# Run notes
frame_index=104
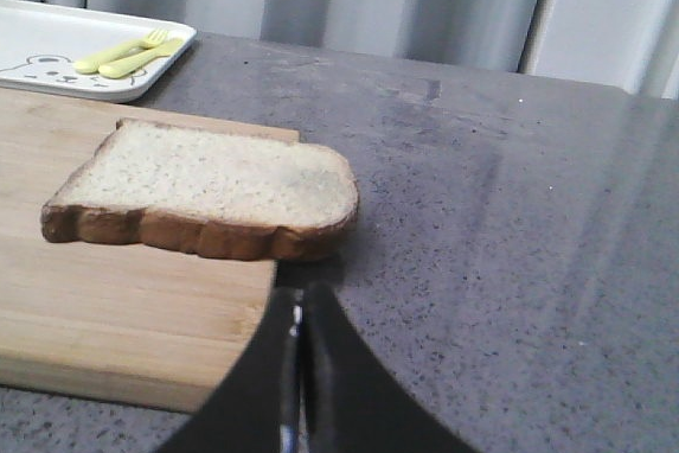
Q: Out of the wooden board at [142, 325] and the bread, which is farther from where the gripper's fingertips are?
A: The bread.
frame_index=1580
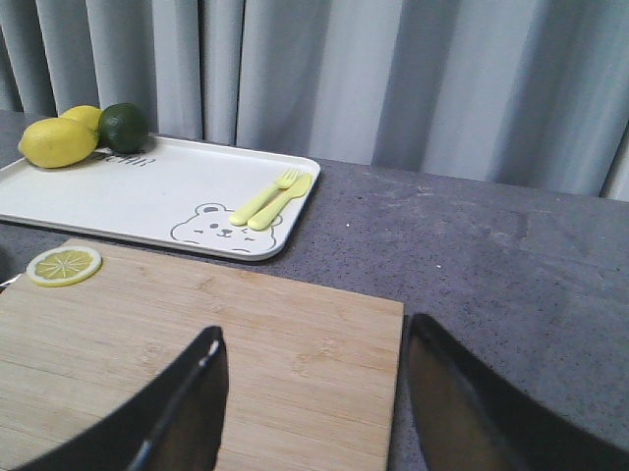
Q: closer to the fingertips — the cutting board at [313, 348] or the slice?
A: The cutting board.
